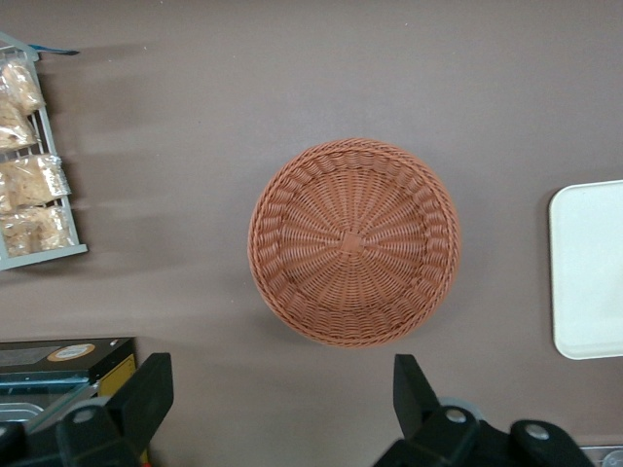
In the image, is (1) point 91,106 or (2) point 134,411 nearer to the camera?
(2) point 134,411

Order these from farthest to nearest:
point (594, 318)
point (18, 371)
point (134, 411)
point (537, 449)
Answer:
point (594, 318) > point (18, 371) > point (134, 411) > point (537, 449)

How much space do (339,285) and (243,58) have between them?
1.200ft

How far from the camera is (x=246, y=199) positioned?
22.78 inches

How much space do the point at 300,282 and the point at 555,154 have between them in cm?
42.0

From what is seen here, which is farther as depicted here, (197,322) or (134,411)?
(197,322)

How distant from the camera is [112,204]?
591 millimetres

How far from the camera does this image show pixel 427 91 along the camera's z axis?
546mm

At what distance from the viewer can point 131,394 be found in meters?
0.116

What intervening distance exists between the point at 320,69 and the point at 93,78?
345mm

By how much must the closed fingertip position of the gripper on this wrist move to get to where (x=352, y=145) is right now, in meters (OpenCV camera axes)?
(0.064, -0.177, 0.341)

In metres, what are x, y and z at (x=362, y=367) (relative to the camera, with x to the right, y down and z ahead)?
(0.077, 0.205, 0.601)

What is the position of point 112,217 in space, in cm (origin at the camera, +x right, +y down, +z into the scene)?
(-31.9, -3.4, 59.4)

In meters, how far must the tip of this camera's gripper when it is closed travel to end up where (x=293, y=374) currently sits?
0.476

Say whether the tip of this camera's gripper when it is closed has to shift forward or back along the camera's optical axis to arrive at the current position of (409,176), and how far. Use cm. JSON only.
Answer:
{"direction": "forward", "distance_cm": 35.7}

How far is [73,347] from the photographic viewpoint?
0.580m

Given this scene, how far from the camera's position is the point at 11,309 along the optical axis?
2.038 feet

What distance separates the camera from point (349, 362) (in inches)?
23.66

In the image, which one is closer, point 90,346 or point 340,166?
point 340,166

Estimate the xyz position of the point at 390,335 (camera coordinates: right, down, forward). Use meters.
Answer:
(0.109, 0.138, 0.539)

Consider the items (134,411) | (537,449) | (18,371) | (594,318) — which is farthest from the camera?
(594,318)

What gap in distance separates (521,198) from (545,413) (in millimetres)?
343

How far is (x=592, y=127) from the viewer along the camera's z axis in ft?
1.771

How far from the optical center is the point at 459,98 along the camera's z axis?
0.545 metres

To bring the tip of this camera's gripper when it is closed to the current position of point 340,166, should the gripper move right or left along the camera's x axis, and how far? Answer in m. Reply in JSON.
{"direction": "right", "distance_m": 0.050}

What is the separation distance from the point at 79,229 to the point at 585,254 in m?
0.781

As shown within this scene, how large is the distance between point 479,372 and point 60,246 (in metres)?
0.673
